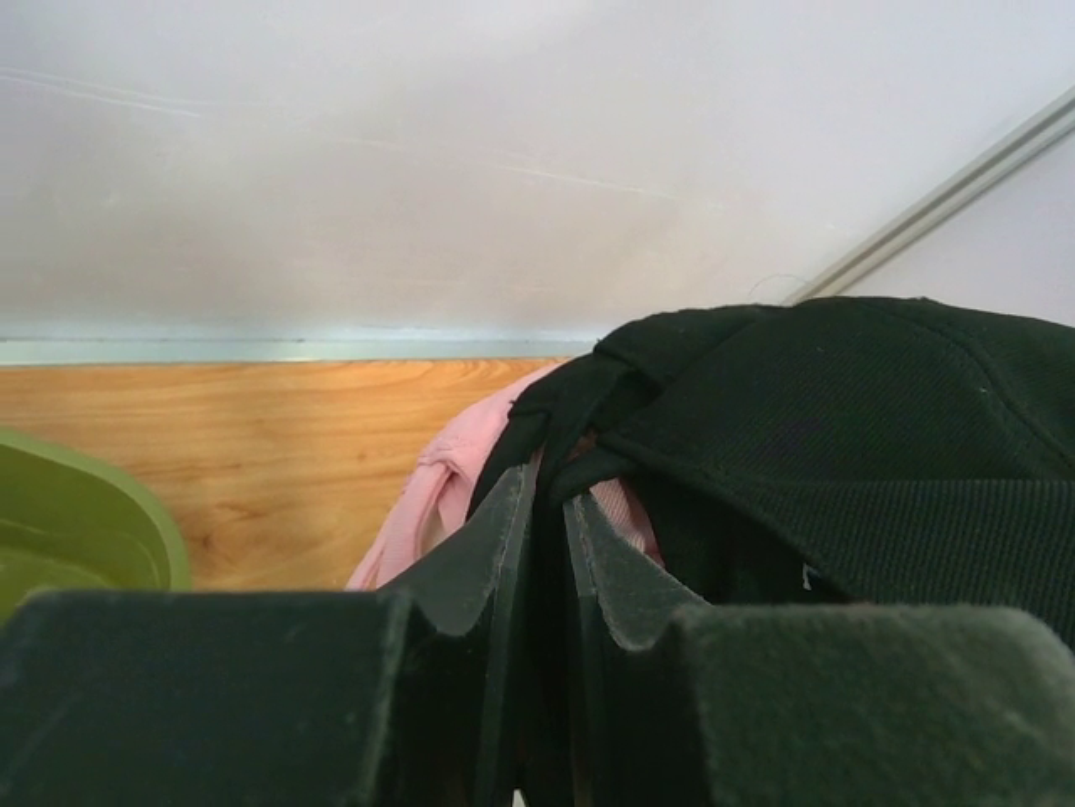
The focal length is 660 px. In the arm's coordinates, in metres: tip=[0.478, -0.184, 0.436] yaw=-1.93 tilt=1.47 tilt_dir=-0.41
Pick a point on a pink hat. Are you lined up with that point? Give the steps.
Pink hat: at (427, 513)
Where the gripper would land if lowered vertically: (544, 491)
Error right in the image ~ -0.017 m
Error up in the image ~ 0.003 m
Image right, in the arm's axes = (cos(yaw), sin(yaw)) = (cos(-1.93), sin(-1.93)) = (-0.352, -0.936)
Image up, in the arm's axes = (-sin(yaw), cos(yaw)) = (0.936, -0.352)
Move = error right * image right + error up * image up = -0.017 * (-0.352, -0.936) + 0.003 * (0.936, -0.352) = (0.009, 0.015) m
Goal = tip + move = (0.478, -0.184) + (0.009, 0.015) = (0.487, -0.169) m
Length of the move = sqrt(0.009**2 + 0.015**2) = 0.017 m
Lined up (within 0.02 m)? 0.017 < 0.02, so yes
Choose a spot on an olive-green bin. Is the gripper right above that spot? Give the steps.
Olive-green bin: at (79, 525)
Where the gripper would land if lowered vertically: (544, 491)
Error right in the image ~ -0.139 m
Error up in the image ~ 0.080 m (as if seen from straight overhead; perspective puts the point's pixel below the landing spot)
Image right, in the arm's axes = (cos(yaw), sin(yaw)) = (cos(-1.93), sin(-1.93)) = (-0.352, -0.936)
Image up, in the arm's axes = (-sin(yaw), cos(yaw)) = (0.936, -0.352)
Move = error right * image right + error up * image up = -0.139 * (-0.352, -0.936) + 0.080 * (0.936, -0.352) = (0.124, 0.102) m
Goal = tip + move = (0.478, -0.184) + (0.124, 0.102) = (0.602, -0.082) m
Length of the move = sqrt(0.124**2 + 0.102**2) = 0.161 m
Lined up (within 0.02 m)? 0.161 >= 0.02, so no
